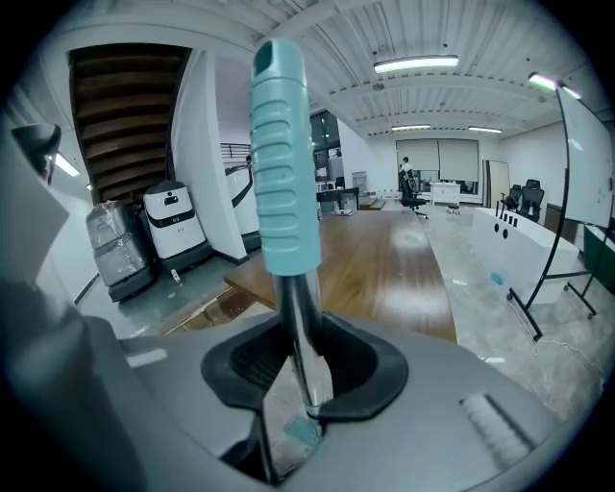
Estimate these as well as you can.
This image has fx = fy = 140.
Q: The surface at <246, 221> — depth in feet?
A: 5.4 feet
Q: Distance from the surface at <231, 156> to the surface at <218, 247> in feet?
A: 21.9 feet
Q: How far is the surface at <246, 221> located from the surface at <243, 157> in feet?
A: 22.4 feet
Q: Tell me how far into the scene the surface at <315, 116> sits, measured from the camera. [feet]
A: 19.3 feet
